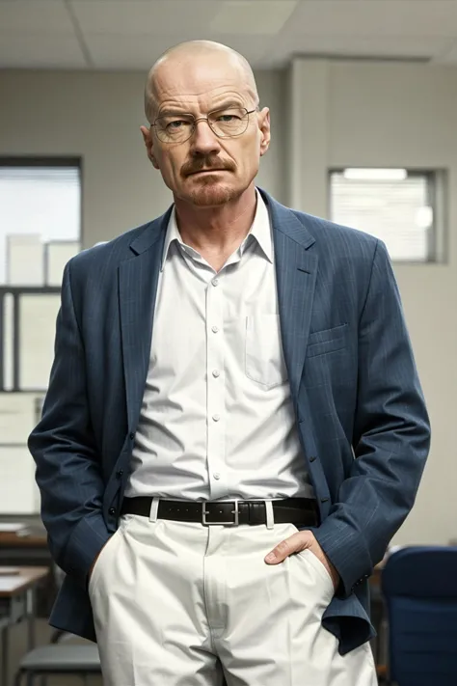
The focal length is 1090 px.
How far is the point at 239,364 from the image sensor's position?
161cm

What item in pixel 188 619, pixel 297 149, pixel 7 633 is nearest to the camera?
pixel 188 619

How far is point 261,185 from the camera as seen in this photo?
6.77 metres

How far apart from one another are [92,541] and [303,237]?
1.85ft

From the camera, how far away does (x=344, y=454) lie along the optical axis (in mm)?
1630

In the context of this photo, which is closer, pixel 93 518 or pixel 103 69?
pixel 93 518

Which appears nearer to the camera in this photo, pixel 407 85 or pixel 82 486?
pixel 82 486

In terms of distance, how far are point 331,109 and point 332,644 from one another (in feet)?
17.9

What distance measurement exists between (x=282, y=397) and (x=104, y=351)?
11.6 inches

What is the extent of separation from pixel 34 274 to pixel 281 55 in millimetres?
2012

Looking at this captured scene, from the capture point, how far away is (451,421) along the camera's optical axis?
6.65 m

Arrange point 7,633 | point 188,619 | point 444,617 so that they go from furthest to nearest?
1. point 7,633
2. point 444,617
3. point 188,619

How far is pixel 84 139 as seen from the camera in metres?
6.70

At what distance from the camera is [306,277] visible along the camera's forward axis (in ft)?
5.39

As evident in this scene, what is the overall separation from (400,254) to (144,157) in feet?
5.56

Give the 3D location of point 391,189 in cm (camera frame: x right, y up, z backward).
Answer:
(102, 96, -679)

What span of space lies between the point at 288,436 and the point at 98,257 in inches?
17.1

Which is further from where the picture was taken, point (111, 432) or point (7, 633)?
point (7, 633)

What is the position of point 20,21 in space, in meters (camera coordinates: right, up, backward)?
(-1.13, 1.75, -5.92)

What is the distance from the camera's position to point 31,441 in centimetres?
175

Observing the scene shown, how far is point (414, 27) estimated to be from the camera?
6055mm

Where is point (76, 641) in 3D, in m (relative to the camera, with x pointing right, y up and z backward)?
(-0.78, -1.54, -5.62)

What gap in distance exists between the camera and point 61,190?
685cm
